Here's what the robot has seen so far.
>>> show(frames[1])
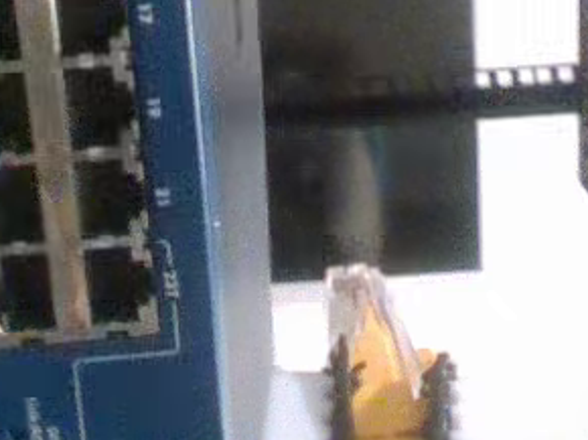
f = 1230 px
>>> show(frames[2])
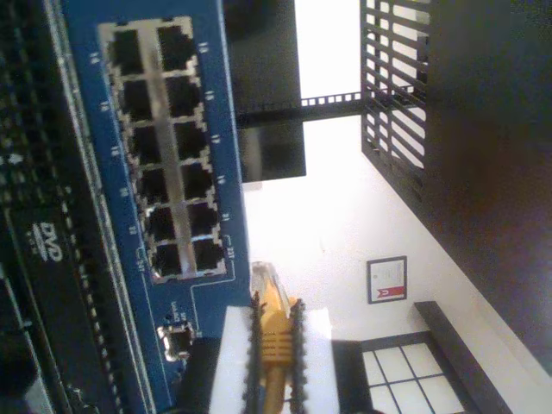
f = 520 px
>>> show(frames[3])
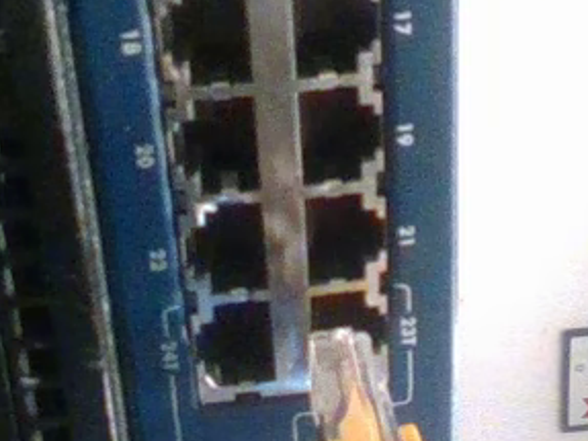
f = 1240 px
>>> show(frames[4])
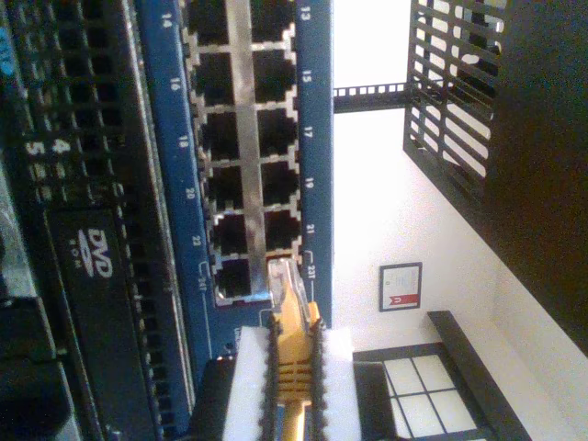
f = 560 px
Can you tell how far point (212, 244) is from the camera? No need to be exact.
approx. 155 millimetres

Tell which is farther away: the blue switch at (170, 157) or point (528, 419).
point (528, 419)

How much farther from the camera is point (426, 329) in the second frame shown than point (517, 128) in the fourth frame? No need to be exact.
5502 millimetres

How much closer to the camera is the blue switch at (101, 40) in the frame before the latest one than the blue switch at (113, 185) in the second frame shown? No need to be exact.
27 millimetres

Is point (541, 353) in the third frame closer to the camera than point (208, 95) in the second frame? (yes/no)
no

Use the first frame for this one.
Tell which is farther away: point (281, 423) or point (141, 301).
point (141, 301)

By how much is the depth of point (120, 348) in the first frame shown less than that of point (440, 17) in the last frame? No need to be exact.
278 millimetres

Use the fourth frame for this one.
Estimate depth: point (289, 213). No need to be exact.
approx. 157 millimetres

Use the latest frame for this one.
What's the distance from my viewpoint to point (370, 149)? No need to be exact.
approx. 4430 millimetres

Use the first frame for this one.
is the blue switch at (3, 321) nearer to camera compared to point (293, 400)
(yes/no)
no

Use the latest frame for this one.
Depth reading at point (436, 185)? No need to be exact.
approx. 525 millimetres

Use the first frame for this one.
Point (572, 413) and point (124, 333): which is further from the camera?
point (572, 413)

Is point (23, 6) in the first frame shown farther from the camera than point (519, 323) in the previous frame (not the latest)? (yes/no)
no

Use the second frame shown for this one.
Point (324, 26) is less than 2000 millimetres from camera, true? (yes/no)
no

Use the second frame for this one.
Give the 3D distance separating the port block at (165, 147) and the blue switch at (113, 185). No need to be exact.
approx. 21 millimetres

